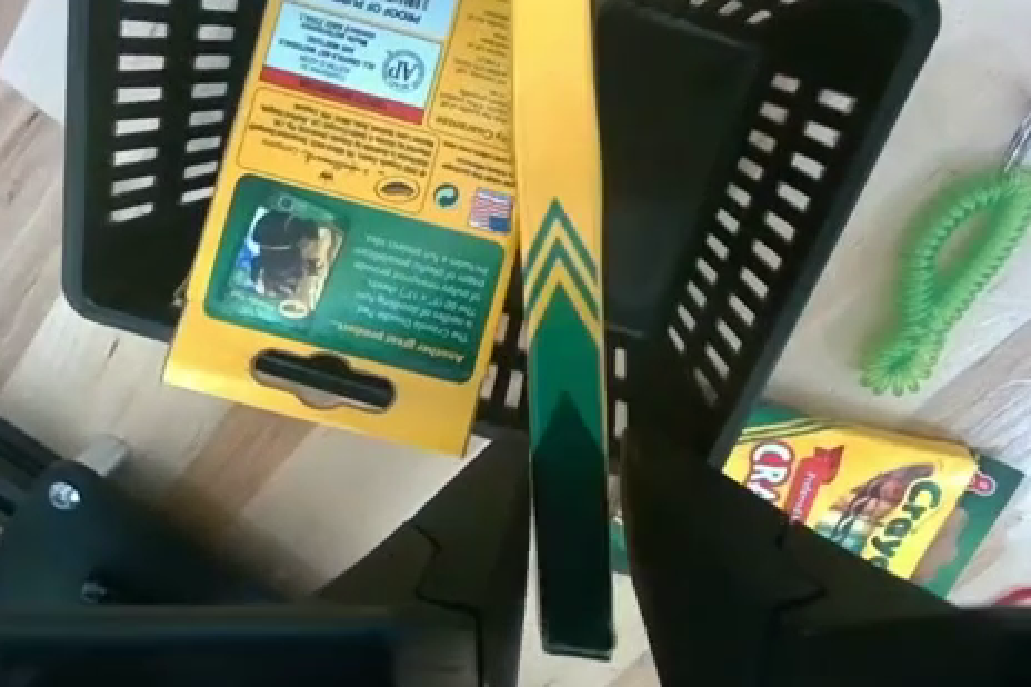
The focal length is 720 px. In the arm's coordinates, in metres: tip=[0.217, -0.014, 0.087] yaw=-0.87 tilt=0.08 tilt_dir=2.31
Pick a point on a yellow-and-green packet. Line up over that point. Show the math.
Yellow-and-green packet: pixel (554, 352)
Spot straight below the gripper: (582, 461)
Gap right in the image ≈ -0.004 m
Gap up in the image ≈ 0.023 m
Image right, in the arm's axes = (cos(yaw), sin(yaw)) = (cos(-0.87), sin(-0.87)) = (0.645, -0.764)
Image up, in the arm's axes = (-sin(yaw), cos(yaw)) = (0.764, 0.645)
Move = gap right × image right + gap up × image up = -0.004 × (0.645, -0.764) + 0.023 × (0.764, 0.645) = (0.015, 0.018) m
Target = tip + move = (0.217, -0.014) + (0.015, 0.018) = (0.232, 0.004) m
Distance to move = √(0.015² + 0.018²) = 0.023 m
Already lined up (within 0.02 m)? 0.023 ≥ 0.02, so no
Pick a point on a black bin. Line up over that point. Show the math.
Black bin: pixel (781, 63)
Spot straight below the gripper: (582, 461)
Gap right in the image ≈ 0.045 m
Gap up in the image ≈ 0.058 m
Image right, in the arm's axes = (cos(yaw), sin(yaw)) = (cos(-0.87), sin(-0.87)) = (0.645, -0.764)
Image up, in the arm's axes = (-sin(yaw), cos(yaw)) = (0.764, 0.645)
Move = gap right × image right + gap up × image up = 0.045 × (0.645, -0.764) + 0.058 × (0.764, 0.645) = (0.073, 0.003) m
Target = tip + move = (0.217, -0.014) + (0.073, 0.003) = (0.290, -0.011) m
Distance to move = √(0.073² + 0.003²) = 0.073 m
Already lined up (within 0.02 m)? 0.073 ≥ 0.02, so no
